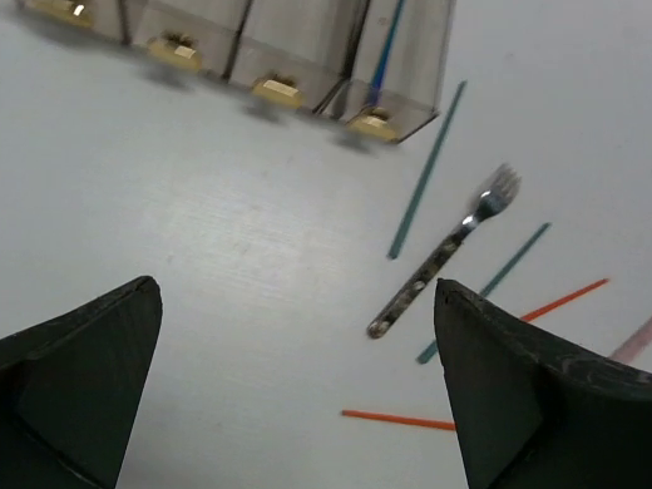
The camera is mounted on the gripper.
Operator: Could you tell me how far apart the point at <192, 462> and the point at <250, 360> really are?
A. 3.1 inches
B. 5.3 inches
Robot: A
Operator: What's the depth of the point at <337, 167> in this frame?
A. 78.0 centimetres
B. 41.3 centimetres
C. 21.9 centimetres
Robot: B
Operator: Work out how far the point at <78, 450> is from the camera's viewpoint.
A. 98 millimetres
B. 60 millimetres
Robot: A
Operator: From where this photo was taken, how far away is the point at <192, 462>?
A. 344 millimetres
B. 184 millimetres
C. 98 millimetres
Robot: A
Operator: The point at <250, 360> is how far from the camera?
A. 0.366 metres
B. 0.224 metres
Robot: A
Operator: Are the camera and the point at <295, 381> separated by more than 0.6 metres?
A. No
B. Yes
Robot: A
